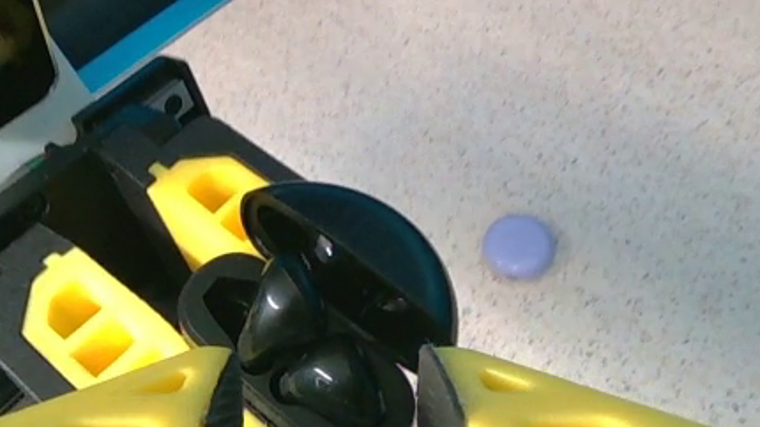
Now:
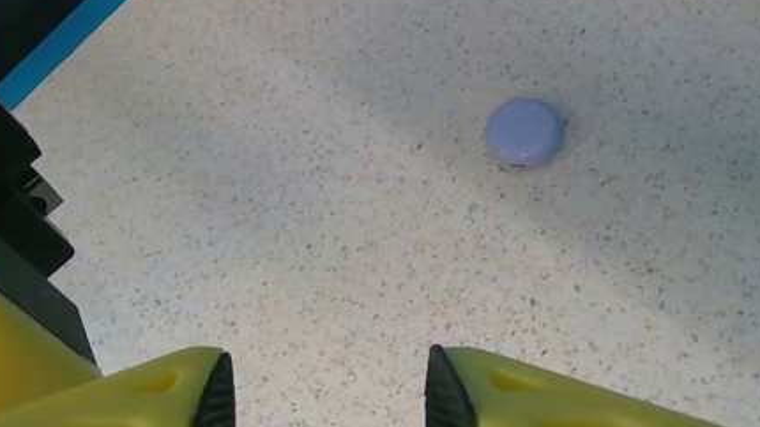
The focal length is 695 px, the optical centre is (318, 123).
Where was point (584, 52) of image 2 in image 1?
[574, 179]
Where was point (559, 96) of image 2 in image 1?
[550, 216]
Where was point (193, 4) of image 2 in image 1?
[205, 81]
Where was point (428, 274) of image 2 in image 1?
hidden
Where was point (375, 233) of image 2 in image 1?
hidden
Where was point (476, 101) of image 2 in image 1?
[474, 211]
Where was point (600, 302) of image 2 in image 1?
hidden
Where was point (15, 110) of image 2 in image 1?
hidden
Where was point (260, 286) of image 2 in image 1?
hidden
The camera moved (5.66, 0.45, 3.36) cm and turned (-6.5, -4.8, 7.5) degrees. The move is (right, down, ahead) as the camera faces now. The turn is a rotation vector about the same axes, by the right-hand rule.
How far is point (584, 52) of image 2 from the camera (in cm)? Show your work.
Match in image 1: (574, 179)
Lens distortion: small
With the camera's turn undone = (574, 179) rotated by (6.5, 4.8, -7.5) degrees = (642, 62)
Parallax in x = 642 - 584 = 58 px
Pixels from centre = 642 - 318 = 324 px
Depth = (focal length * move right - pixels from centre * move ahead) / parallax = (695 * 5.66 - 324 * 3.36) / 58 = (3933.7 - 1088.64) / 58 = 2845.06 / 58 = 49.1 cm
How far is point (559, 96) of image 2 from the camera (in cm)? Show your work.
Match in image 1: (550, 216)
Lens distortion: small
With the camera's turn undone = (550, 216) rotated by (6.5, 4.8, -7.5) degrees = (620, 103)
Parallax in x = 620 - 559 = 61 px
Pixels from centre = 620 - 318 = 302 px
Depth = (focal length * move right - pixels from centre * move ahead) / parallax = (695 * 5.66 - 302 * 3.36) / 61 = (3933.7 - 1014.72) / 61 = 2918.98 / 61 = 47.9 cm
